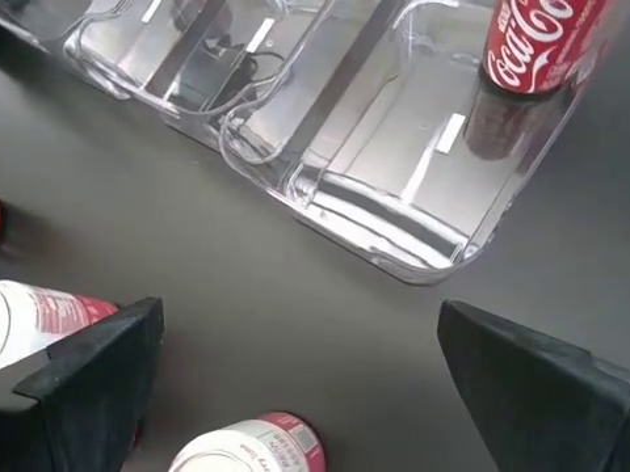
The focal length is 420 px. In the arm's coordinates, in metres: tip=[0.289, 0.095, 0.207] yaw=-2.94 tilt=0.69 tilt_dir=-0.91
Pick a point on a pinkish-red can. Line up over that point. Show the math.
Pinkish-red can: pixel (542, 30)
Spot straight below the gripper: (379, 335)
Error right in the image: about 0.114 m
Error up in the image: about 0.176 m
Image right, in the arm's axes = (cos(yaw), sin(yaw)) = (cos(-2.94), sin(-2.94)) = (-0.980, -0.200)
Image up, in the arm's axes = (-sin(yaw), cos(yaw)) = (0.200, -0.980)
Move = error right * image right + error up * image up = 0.114 * (-0.980, -0.200) + 0.176 * (0.200, -0.980) = (-0.077, -0.195) m
Goal = tip + move = (0.289, 0.095) + (-0.077, -0.195) = (0.212, -0.100) m
Length of the move = sqrt((-0.077)^2 + (-0.195)^2) = 0.210 m
Already lined up (within 0.02 m)? 0.210 >= 0.02, so no
